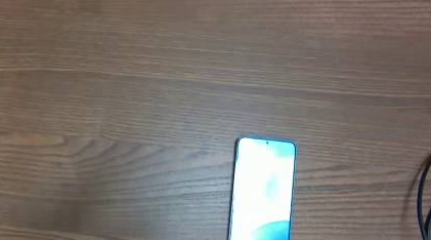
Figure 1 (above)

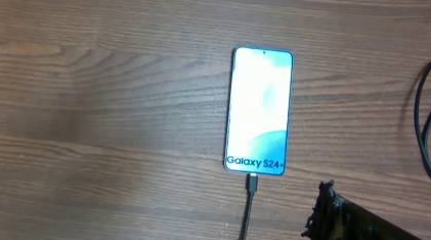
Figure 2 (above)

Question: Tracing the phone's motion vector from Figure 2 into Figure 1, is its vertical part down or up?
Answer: down

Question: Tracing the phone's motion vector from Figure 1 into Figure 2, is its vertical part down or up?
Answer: up

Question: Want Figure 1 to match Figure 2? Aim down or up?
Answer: down

